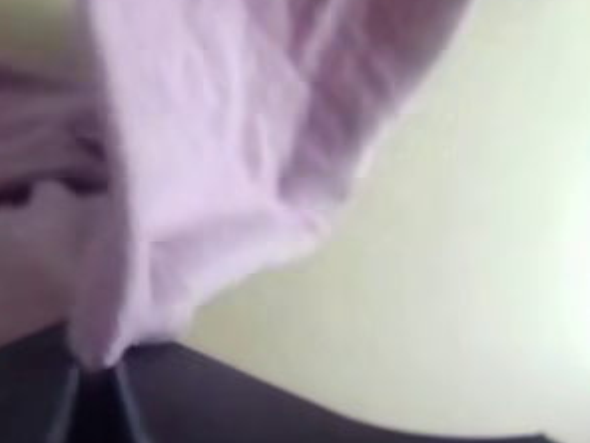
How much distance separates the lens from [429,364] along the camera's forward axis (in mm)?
310

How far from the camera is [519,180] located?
0.375m

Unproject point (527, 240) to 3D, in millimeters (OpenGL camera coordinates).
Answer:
(127, -12, -359)

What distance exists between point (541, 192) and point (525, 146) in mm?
29

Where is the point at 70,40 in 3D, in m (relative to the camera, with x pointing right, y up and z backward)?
(-0.107, 0.088, -0.314)

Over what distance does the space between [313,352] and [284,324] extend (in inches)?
0.70

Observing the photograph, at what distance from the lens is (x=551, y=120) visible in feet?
1.334

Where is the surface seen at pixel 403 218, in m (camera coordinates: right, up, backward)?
(0.054, 0.001, -0.336)

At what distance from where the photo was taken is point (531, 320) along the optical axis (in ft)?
1.115

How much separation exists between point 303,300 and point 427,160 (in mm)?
108

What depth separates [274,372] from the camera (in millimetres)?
282

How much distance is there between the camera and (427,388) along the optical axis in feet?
0.999

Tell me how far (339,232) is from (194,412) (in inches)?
10.15

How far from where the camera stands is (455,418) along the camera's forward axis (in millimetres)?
304

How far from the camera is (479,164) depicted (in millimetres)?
369

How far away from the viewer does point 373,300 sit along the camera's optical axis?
0.312 metres

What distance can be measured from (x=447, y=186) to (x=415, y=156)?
2.3 centimetres
